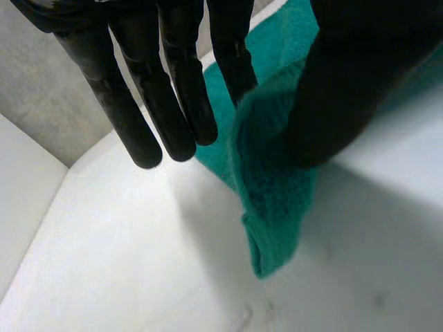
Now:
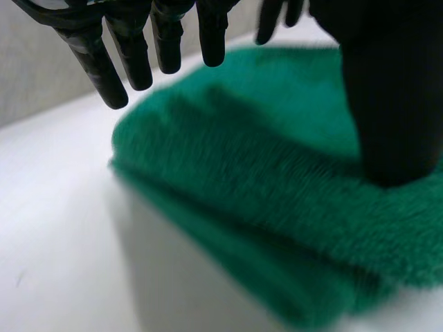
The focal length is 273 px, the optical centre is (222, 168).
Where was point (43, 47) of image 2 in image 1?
out of view
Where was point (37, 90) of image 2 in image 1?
[202, 30]
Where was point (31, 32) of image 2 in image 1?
out of view
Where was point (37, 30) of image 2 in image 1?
out of view
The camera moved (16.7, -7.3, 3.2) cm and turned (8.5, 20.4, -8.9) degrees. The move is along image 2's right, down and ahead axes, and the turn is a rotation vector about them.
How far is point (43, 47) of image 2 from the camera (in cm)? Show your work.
In image 1: out of view, so can't triangulate
Depth by eye ≈ 52.9 cm
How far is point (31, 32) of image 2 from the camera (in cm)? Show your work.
In image 1: out of view, so can't triangulate
Depth by eye ≈ 51.2 cm
